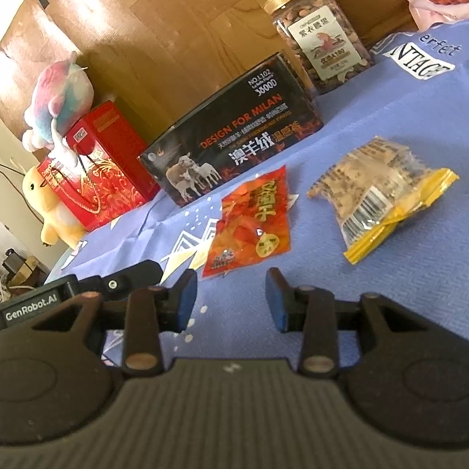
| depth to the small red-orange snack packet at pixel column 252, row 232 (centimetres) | 20.9 |
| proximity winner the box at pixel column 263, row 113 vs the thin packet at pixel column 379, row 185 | thin packet |
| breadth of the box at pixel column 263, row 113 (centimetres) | 8.7 |
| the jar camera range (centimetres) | 32.0 |
